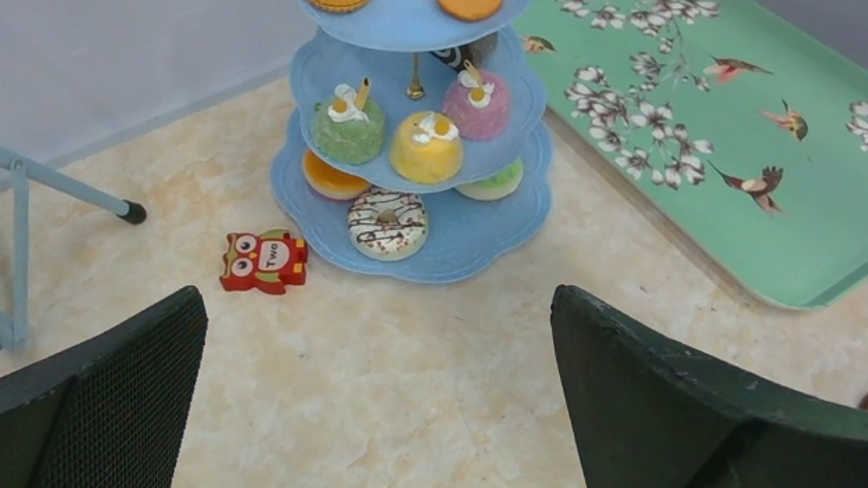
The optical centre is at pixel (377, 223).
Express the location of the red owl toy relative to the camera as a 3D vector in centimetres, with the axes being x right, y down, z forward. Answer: [-9.7, 2.9, 50.7]
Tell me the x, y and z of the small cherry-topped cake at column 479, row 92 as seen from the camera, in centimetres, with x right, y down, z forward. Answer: [7.6, -9.8, 44.7]
